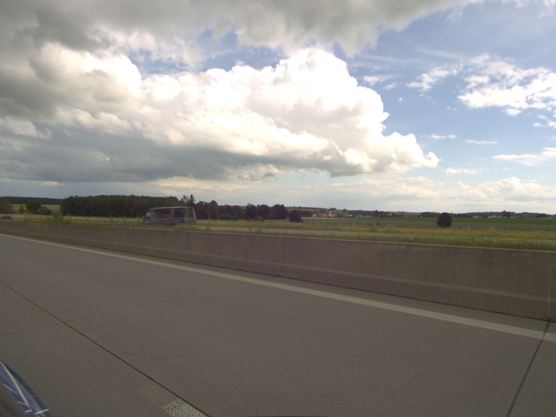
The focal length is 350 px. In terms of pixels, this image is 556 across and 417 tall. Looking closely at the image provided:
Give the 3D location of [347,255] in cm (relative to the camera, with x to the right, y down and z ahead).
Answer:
(138, 91, 679)

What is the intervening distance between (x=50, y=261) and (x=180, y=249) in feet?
13.1

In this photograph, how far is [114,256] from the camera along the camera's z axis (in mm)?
11840

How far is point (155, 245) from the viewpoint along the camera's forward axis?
12.1 m

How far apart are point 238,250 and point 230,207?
10540mm

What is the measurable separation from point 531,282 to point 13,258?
46.9ft

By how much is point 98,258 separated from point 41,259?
170 centimetres

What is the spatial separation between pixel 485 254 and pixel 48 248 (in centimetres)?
1671

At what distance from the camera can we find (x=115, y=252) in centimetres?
1338

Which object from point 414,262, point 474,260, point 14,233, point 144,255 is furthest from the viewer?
point 14,233

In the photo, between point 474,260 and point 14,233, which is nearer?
point 474,260

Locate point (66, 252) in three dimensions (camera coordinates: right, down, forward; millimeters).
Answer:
(-8074, 1638, 13509)

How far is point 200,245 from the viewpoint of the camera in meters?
10.2

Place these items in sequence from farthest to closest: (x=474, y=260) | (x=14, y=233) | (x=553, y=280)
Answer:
(x=14, y=233) → (x=474, y=260) → (x=553, y=280)

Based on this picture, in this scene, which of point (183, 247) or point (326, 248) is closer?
point (326, 248)

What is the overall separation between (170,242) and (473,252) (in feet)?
29.3

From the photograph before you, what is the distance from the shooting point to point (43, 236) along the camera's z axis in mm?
21088

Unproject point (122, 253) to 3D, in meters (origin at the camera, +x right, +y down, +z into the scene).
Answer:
(-5.67, 1.61, 12.83)

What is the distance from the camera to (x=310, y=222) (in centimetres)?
3683

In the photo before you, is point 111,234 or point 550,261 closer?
point 550,261

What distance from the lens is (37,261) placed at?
11.0m

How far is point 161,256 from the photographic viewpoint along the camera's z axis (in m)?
11.6

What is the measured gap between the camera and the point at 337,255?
6964 mm
